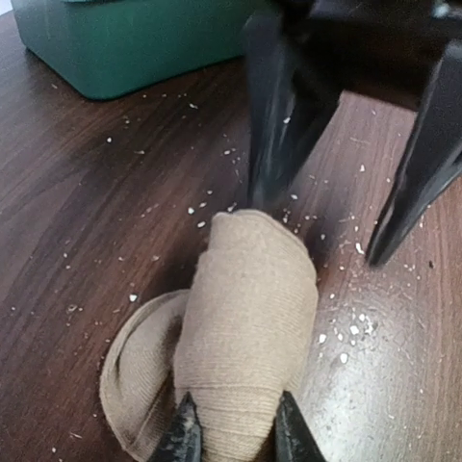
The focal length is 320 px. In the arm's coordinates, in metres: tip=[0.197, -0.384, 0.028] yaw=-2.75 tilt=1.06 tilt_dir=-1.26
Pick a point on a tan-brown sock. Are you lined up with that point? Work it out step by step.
Tan-brown sock: at (249, 308)
Where the gripper would land, going straight down: (236, 405)
Error right in the image ≈ 0.000 m
Error up in the image ≈ 0.023 m
Image right, in the arm's axes = (cos(yaw), sin(yaw)) = (cos(-2.75), sin(-2.75)) = (-0.924, -0.382)
Image up, in the arm's axes = (-sin(yaw), cos(yaw)) = (0.382, -0.924)
Move = error right × image right + error up × image up = 0.000 × (-0.924, -0.382) + 0.023 × (0.382, -0.924) = (0.009, -0.021) m
Goal = tip + move = (0.197, -0.384) + (0.009, -0.021) = (0.206, -0.405) m
Length of the move = √(0.009² + (-0.021)²) = 0.023 m
Lined up (within 0.02 m)? 0.023 ≥ 0.02, so no
